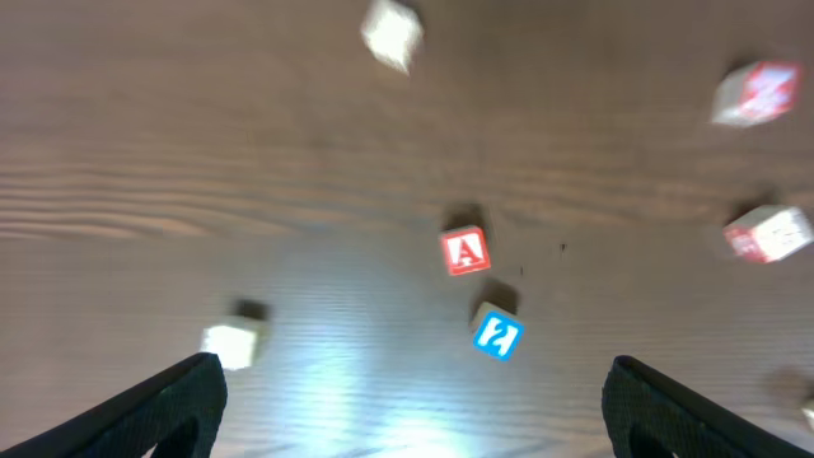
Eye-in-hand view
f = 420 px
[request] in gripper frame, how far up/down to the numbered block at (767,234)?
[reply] down by 2.4 in
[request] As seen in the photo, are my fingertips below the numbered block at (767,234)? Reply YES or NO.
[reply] YES
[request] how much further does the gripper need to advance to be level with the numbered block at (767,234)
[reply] 7.6 in
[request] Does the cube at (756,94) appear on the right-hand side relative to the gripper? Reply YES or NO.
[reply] YES
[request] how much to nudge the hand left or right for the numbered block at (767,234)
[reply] right by 10.2 in
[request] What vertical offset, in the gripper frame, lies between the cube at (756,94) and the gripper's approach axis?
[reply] up by 1.2 in
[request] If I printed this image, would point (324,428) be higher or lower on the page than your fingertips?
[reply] lower
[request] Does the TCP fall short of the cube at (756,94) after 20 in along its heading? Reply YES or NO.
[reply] NO
